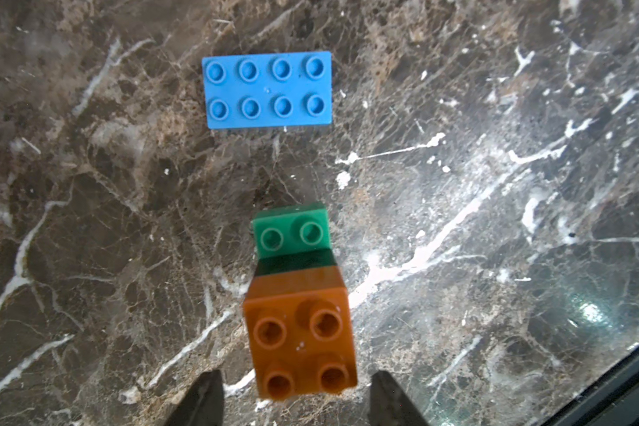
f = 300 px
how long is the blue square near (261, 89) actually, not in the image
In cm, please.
6.3 cm.

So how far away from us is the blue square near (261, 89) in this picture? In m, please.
0.147 m.

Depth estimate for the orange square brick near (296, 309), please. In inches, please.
3.4 in.

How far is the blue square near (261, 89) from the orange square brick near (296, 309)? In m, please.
0.106 m.

